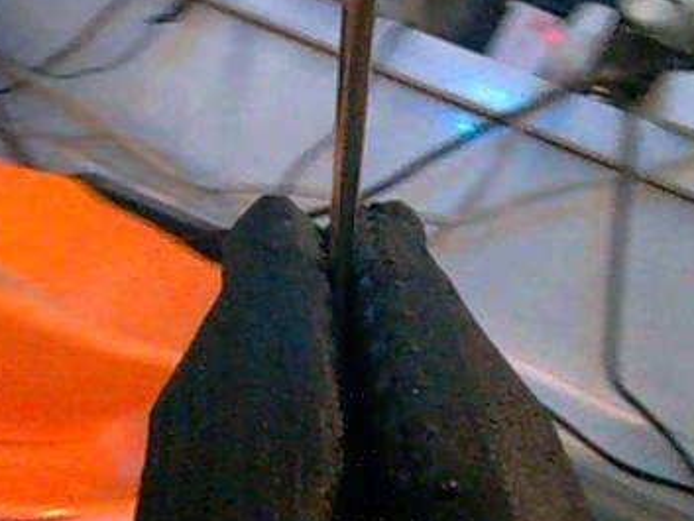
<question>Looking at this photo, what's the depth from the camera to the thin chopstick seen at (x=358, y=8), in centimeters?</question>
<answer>roughly 7.6 centimeters</answer>
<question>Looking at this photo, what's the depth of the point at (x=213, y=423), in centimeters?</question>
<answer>roughly 6.4 centimeters</answer>
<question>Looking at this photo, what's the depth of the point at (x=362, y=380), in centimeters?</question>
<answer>roughly 7.4 centimeters</answer>
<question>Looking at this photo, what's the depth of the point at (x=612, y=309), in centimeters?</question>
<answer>roughly 59.0 centimeters</answer>
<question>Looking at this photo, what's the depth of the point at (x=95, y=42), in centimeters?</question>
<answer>roughly 63.3 centimeters</answer>
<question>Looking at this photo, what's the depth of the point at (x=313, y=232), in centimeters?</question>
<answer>roughly 9.1 centimeters</answer>
